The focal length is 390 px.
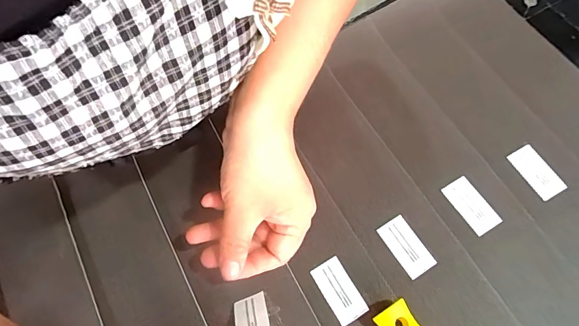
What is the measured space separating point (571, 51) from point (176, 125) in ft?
1.387

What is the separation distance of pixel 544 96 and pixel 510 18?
0.343 ft

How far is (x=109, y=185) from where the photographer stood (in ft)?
1.174

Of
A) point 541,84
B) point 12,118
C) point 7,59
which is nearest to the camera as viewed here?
point 7,59

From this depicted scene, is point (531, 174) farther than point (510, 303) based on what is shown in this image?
Yes

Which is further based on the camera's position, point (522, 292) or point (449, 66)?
point (449, 66)

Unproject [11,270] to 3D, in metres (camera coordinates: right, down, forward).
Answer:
(-0.236, 0.091, 0.332)

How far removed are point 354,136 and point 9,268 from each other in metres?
0.325

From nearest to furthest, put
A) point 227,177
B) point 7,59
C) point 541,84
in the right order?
point 7,59, point 227,177, point 541,84

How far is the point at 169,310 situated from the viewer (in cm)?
30.9

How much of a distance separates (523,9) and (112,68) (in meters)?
0.451

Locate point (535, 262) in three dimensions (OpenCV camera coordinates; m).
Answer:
(0.206, 0.084, 0.321)

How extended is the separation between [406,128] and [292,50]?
0.510ft

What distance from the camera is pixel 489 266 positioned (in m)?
0.321

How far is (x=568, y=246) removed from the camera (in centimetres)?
32.4

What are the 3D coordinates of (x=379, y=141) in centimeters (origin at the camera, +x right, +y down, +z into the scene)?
(8.5, -2.0, 37.1)

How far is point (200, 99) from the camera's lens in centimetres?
23.9

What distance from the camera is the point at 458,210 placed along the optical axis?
13.54 inches

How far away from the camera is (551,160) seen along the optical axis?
13.97 inches

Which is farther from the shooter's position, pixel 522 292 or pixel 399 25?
pixel 399 25

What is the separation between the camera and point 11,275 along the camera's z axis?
1.081ft

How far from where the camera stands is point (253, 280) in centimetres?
31.8

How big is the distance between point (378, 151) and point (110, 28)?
259 millimetres
